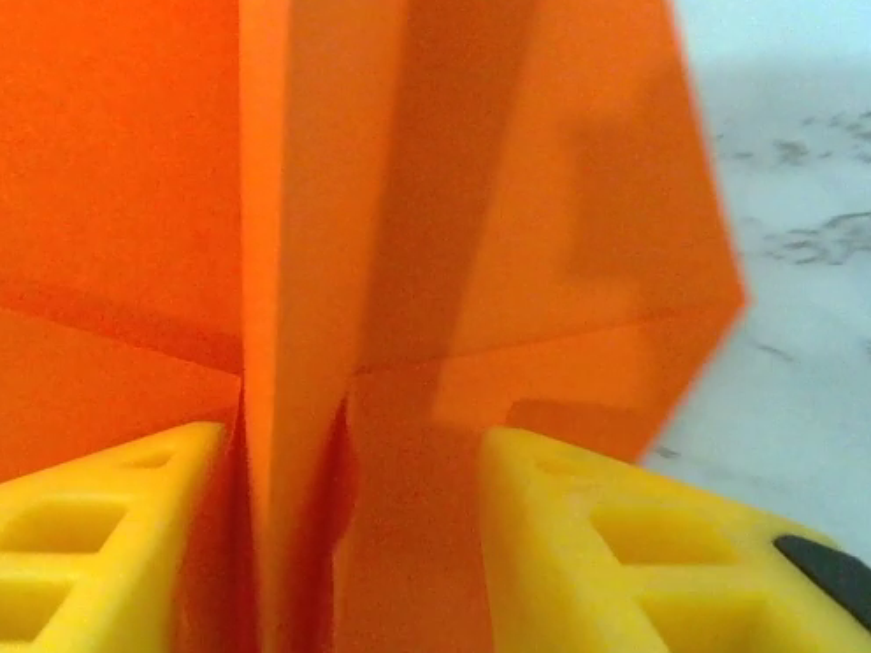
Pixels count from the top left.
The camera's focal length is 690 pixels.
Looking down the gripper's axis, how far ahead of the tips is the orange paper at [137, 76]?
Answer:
about 1.6 cm
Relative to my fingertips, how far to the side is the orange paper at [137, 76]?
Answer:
left by 2.7 cm
